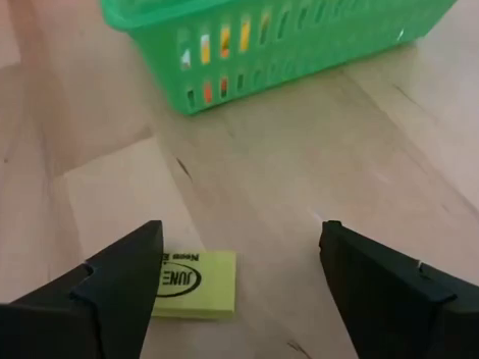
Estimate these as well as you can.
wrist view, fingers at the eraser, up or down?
down
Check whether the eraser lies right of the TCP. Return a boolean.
false
